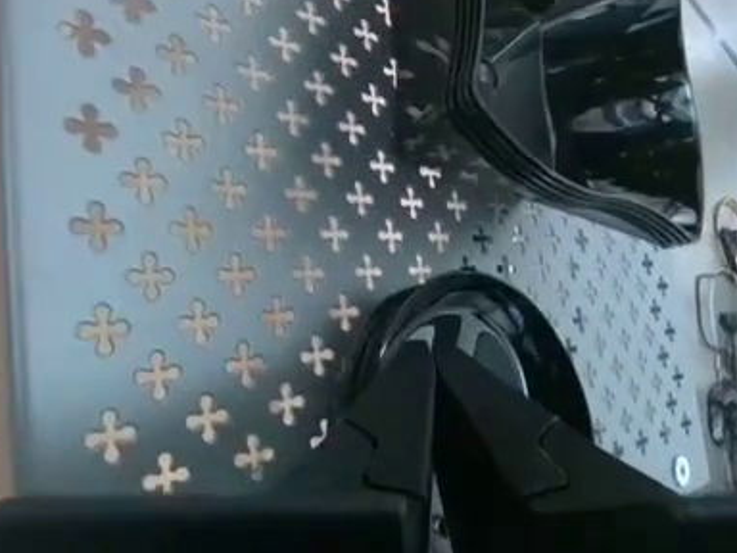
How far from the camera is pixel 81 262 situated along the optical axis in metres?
0.10

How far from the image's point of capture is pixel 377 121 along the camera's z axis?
5.91 inches

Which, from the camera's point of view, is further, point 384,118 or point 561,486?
point 384,118

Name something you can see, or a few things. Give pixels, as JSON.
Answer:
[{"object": "roundish black mini plate", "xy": [451, 319]}]

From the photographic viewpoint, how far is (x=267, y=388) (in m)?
0.12

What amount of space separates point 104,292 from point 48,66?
3.7 centimetres

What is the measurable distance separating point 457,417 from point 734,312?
3461 mm

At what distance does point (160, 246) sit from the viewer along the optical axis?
10.6 centimetres

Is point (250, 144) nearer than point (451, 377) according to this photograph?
No

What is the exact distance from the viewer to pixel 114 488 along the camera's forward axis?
3.75 inches

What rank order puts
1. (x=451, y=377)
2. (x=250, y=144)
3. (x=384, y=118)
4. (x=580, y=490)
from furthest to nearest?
(x=384, y=118) → (x=250, y=144) → (x=451, y=377) → (x=580, y=490)

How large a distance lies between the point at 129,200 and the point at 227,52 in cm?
3.9

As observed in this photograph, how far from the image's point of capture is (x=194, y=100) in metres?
0.12

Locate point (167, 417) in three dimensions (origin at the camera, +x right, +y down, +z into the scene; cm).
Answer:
(-3.3, 2.3, 10.3)

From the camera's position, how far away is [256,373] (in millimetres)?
115

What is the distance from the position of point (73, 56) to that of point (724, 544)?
10.7 cm

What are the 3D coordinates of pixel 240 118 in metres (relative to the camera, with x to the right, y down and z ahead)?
(-0.025, -0.031, 0.122)

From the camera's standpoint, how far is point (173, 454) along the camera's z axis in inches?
4.03
